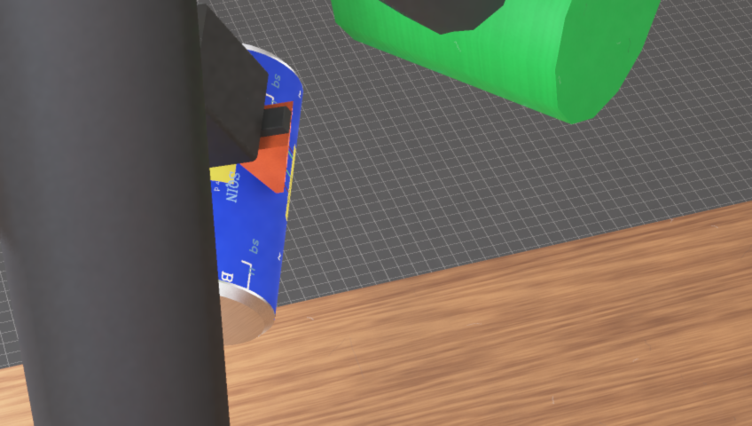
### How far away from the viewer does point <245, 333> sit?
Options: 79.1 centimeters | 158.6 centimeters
79.1 centimeters

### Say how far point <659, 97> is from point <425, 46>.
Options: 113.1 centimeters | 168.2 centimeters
168.2 centimeters

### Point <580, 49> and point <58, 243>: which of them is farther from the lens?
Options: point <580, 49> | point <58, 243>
point <580, 49>

